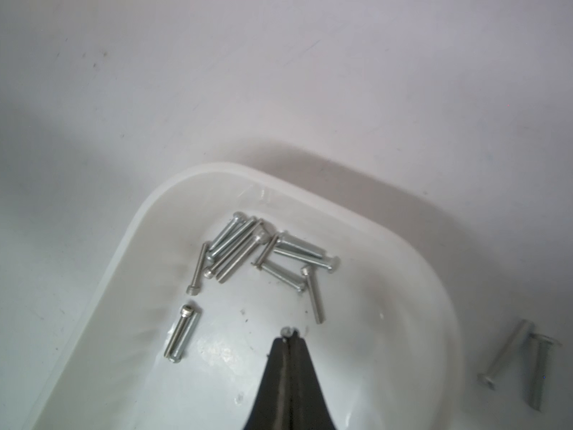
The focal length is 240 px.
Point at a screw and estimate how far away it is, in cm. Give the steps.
Position in the image: (519, 335)
Edge pixels: (485, 384), (526, 319)
Apparent size = sqrt((526 - 485)^2 + (384 - 319)^2) = 77 px
Actual size ≈ 4.3 cm
Distance from the camera = focal length * actual size / apparent size = 240 * 4.3 / 77 = 13.4 cm
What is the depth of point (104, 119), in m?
0.234
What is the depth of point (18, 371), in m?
0.195
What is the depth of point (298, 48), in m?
0.212
